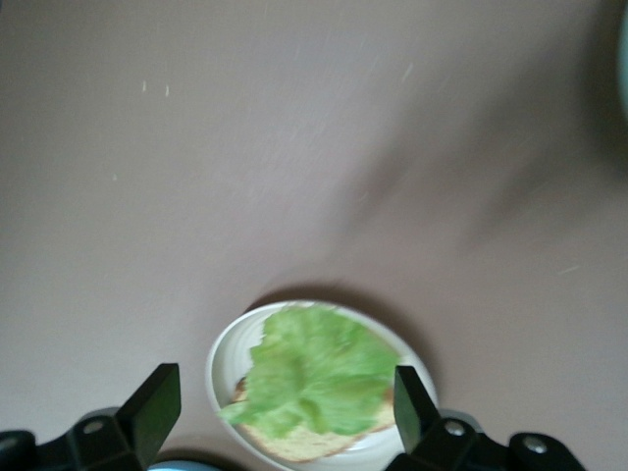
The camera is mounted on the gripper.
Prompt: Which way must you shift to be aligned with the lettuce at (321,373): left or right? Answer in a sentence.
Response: To line up with the lettuce at (321,373), the gripper must shift right.

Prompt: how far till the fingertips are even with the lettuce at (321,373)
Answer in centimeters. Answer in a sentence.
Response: Counting only the direction the gripper points, the lettuce at (321,373) is ahead of the jaw tips by 13.4 centimeters.

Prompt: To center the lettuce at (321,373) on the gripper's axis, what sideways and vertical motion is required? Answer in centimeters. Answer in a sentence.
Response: The in-plane displacement from the gripper axis to the lettuce at (321,373) amounts to 1.6 centimeters to the right and 6.6 centimeters down.

